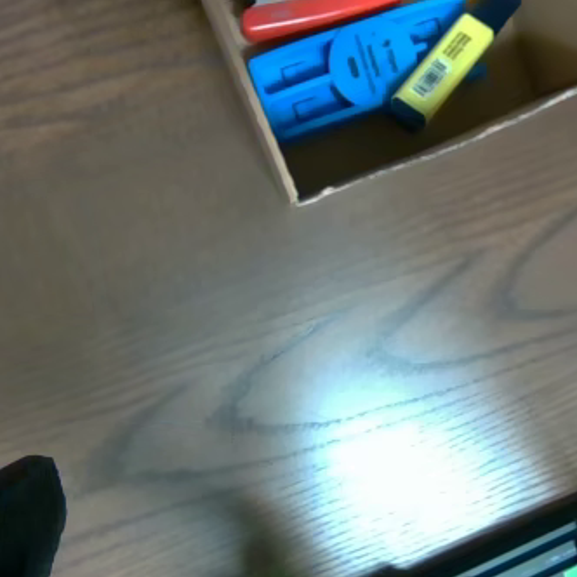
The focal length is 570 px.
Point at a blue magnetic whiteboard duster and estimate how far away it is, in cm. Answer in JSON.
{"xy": [331, 77], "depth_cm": 33.9}
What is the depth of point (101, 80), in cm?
35.4
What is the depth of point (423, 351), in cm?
39.8
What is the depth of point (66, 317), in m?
0.372
